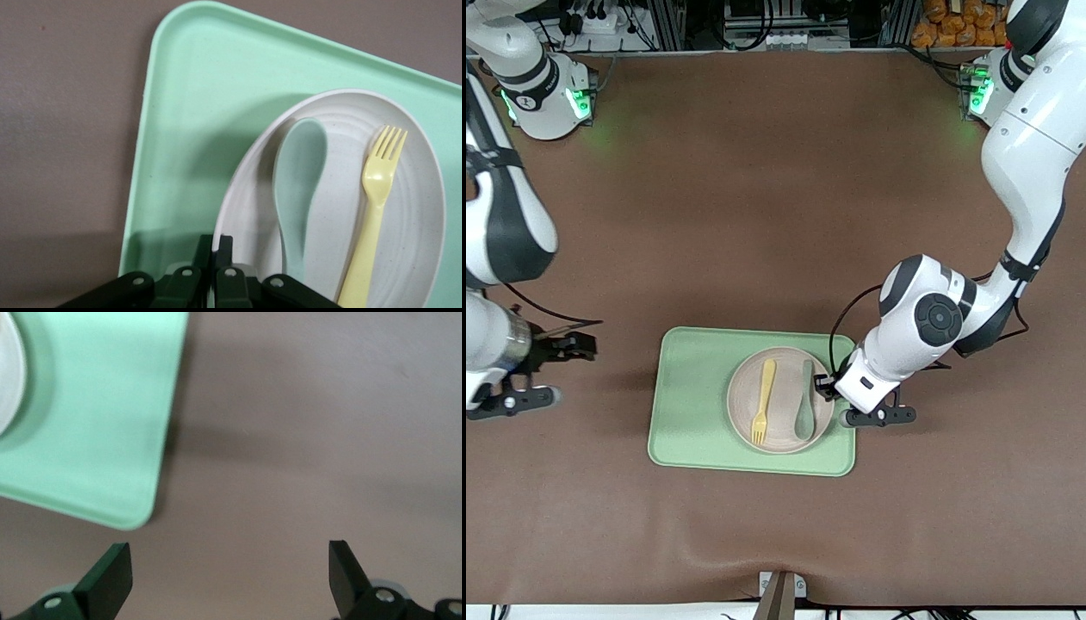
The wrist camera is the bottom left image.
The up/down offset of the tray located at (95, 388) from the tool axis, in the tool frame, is 75 mm up.
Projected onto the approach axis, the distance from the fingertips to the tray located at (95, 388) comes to 183 mm.
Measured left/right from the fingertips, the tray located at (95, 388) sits 145 mm to the left.
